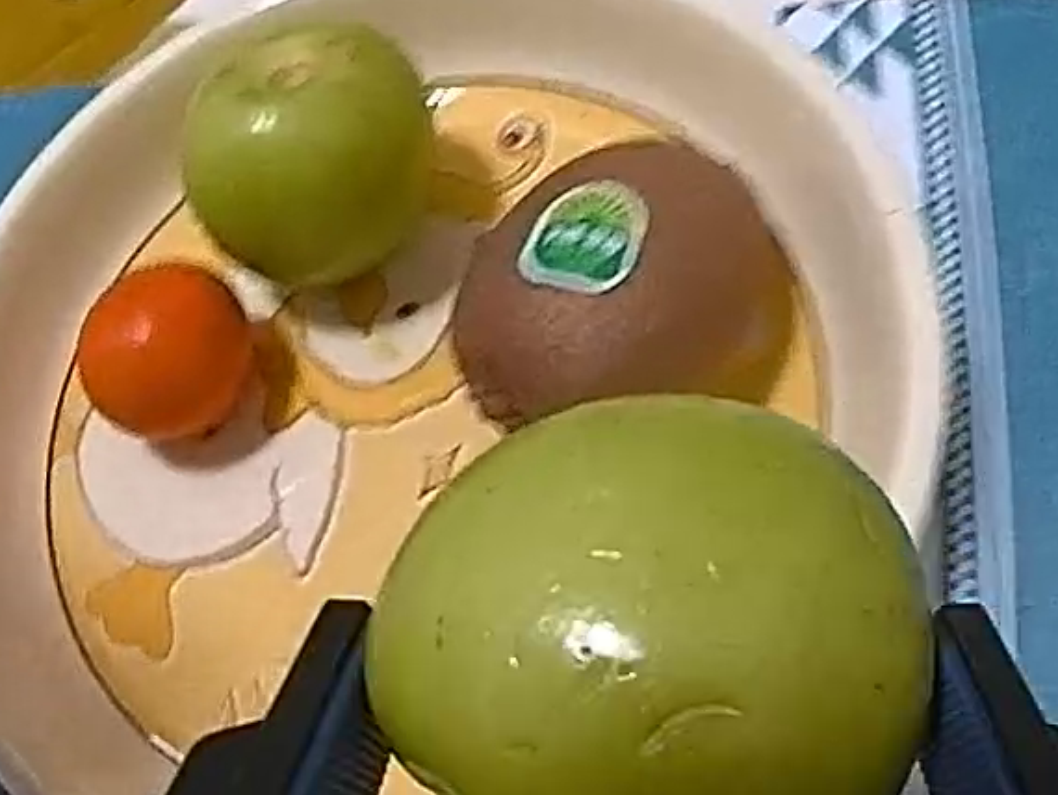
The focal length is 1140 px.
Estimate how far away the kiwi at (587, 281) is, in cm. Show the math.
Actual size ≈ 5.8 cm
Edges: (456, 298), (784, 258)
Size in the image = √((784 − 456)² + (298 − 258)²) = 330 px
Distance from the camera = focal length × actual size / size in the image = 1140 × 5.8 / 330 = 20.0 cm
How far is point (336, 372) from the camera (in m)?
0.227
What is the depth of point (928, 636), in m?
0.103
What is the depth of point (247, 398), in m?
0.226
